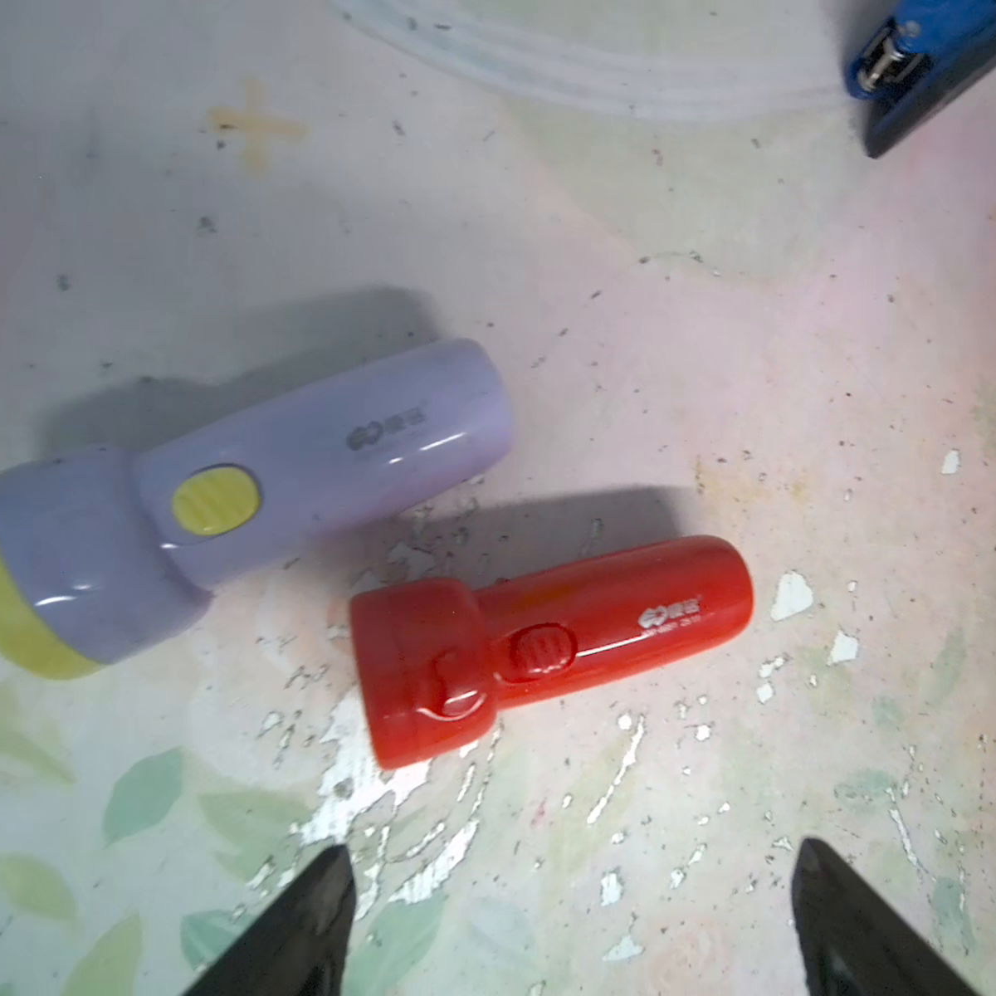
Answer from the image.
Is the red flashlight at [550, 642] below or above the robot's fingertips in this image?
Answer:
above
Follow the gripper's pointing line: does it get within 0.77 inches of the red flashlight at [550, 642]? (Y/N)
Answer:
Y
